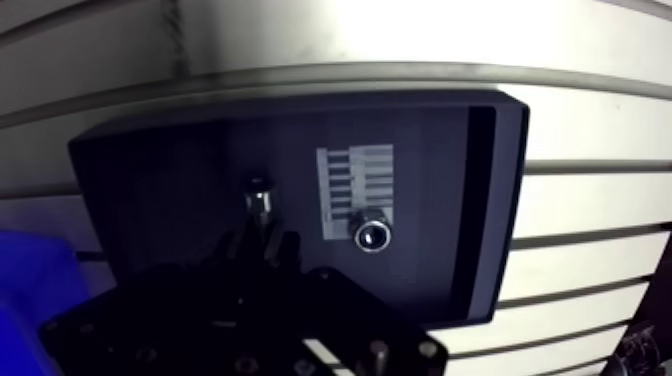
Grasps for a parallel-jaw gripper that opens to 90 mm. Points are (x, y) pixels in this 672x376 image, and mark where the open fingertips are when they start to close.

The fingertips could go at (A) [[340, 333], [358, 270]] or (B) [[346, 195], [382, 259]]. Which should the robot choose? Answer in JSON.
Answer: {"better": "B", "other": "misses"}

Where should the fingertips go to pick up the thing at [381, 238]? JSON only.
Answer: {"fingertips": [[330, 224], [407, 227]]}

